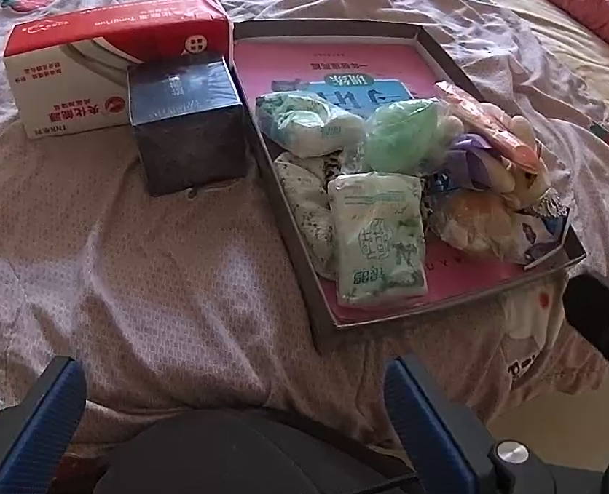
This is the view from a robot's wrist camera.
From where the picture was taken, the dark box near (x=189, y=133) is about 28.0 cm away.
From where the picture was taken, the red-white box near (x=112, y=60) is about 28.8 cm away.
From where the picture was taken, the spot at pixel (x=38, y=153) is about 30.4 cm away.
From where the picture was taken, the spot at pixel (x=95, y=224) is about 27.1 cm away.
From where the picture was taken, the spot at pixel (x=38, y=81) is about 27.3 cm away.
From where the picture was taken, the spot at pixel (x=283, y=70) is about 38.9 cm away.
